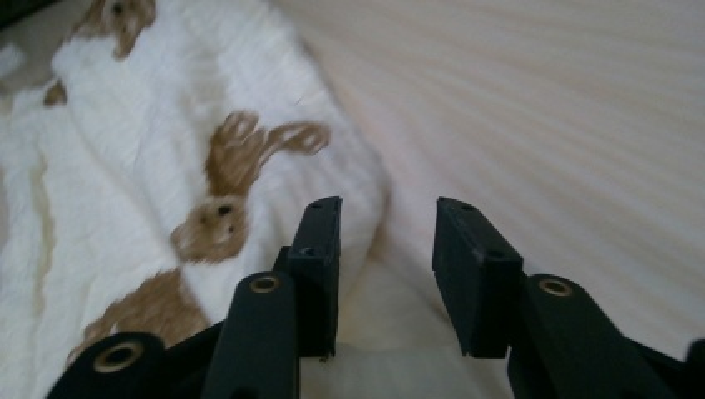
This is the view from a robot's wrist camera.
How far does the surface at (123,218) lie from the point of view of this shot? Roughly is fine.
about 16 cm

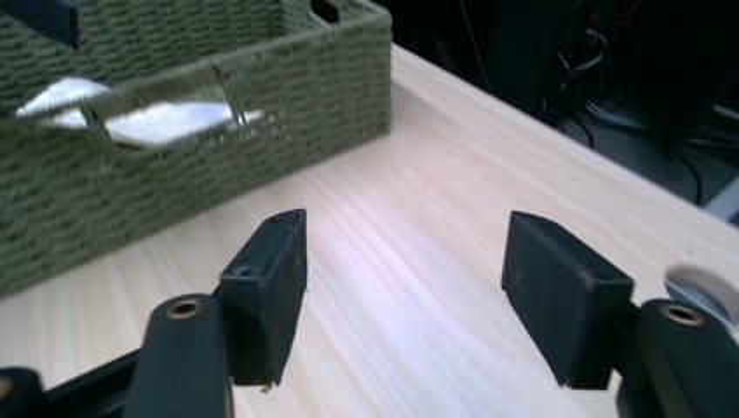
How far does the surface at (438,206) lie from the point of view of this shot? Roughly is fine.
about 33 cm

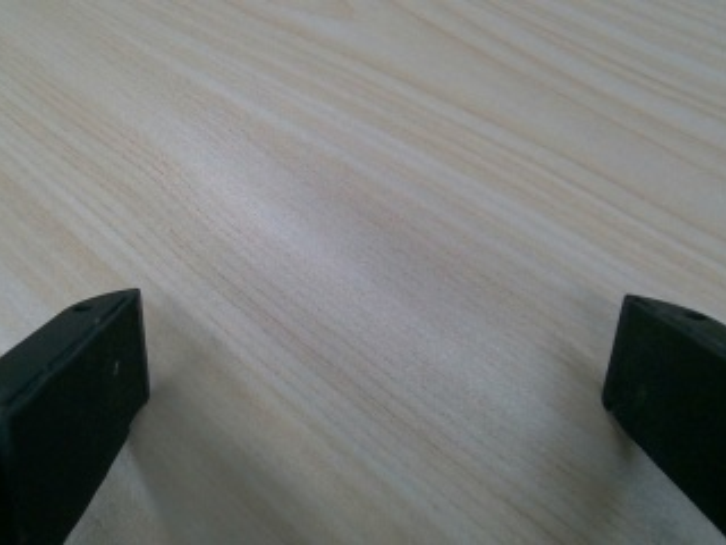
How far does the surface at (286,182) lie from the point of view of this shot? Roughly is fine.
about 12 cm

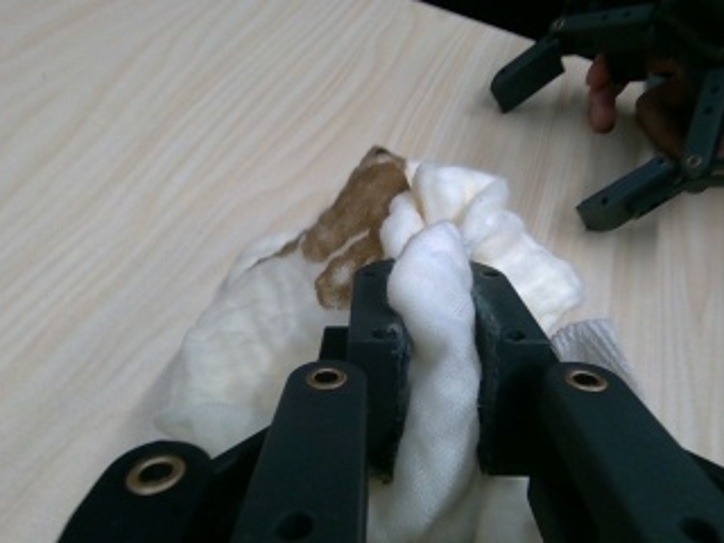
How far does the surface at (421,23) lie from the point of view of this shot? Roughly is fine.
about 33 cm

